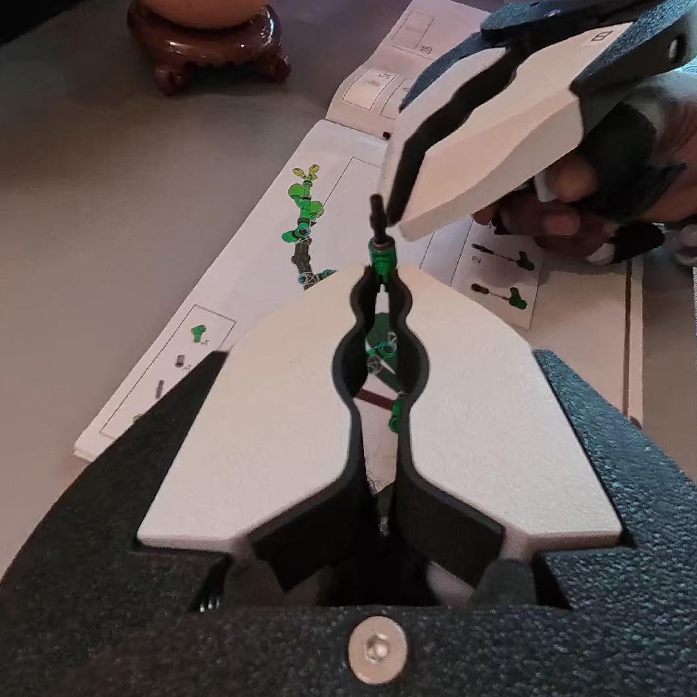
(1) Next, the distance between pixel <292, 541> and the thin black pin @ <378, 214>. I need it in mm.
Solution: 85 mm
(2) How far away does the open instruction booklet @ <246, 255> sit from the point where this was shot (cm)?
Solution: It's 20.7 cm away.
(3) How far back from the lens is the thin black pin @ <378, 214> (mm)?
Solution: Close to 127 mm.
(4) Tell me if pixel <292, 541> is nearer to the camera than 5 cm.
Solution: No.
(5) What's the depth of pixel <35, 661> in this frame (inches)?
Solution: Maybe 2.3 in.
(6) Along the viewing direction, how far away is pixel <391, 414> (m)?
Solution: 0.174 m or so.
